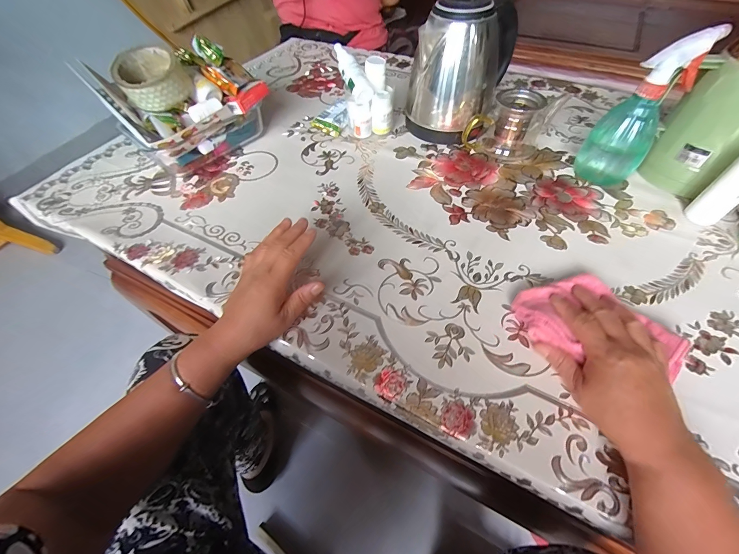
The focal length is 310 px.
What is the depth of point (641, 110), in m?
0.394
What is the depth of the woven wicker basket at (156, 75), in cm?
46.6
